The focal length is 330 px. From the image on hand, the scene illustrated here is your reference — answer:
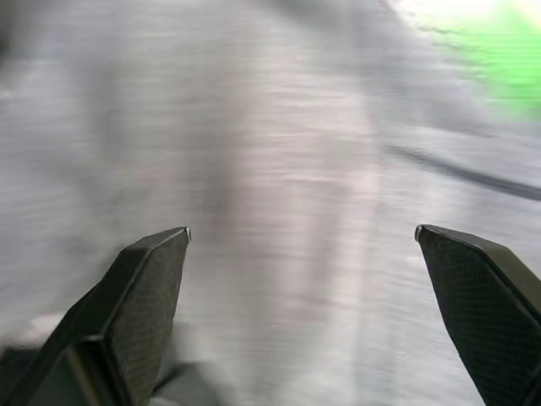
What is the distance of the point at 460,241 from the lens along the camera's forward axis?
0.081 m

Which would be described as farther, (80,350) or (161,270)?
(161,270)

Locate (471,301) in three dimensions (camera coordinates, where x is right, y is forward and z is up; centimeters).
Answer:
(4.6, 7.4, -2.2)

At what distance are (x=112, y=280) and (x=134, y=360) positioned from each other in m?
0.016

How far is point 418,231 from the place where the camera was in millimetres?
107

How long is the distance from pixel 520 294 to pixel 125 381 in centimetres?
7.5

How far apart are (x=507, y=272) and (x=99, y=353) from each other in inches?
3.07

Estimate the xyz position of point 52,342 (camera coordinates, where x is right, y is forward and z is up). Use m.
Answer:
(-0.036, 0.057, -0.024)

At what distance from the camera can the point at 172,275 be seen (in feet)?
0.296

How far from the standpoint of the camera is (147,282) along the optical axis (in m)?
0.071

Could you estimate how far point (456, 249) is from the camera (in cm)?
8.2

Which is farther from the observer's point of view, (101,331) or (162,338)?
(162,338)

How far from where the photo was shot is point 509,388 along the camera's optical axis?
6.2cm

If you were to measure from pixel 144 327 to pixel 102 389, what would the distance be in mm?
13

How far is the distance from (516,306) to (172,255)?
77 millimetres

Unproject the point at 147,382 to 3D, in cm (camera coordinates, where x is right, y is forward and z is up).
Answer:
(-2.5, 7.1, -3.8)

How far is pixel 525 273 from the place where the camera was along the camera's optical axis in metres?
0.068

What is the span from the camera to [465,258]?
78 mm

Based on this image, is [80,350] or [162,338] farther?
[162,338]

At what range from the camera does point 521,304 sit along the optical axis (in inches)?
2.38
